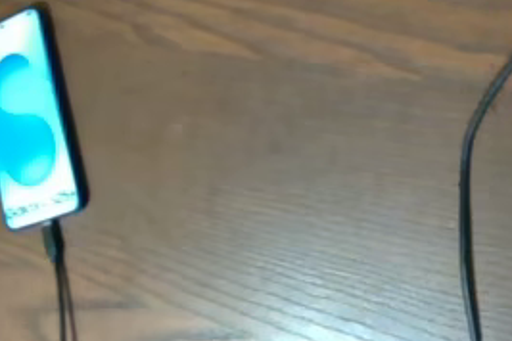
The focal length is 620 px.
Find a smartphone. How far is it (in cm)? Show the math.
Pixel: (18, 68)
Endpoints: (6, 19), (48, 218)
Apparent size = √((48 − 6)² + (218 − 19)²) = 203 px
Physical size ≈ 15.4 cm
Depth = focal length × physical size / apparent size = 620 × 15.4 / 203 = 47.0 cm
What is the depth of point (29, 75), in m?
0.461
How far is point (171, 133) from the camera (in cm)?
43.1
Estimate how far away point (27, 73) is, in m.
0.462
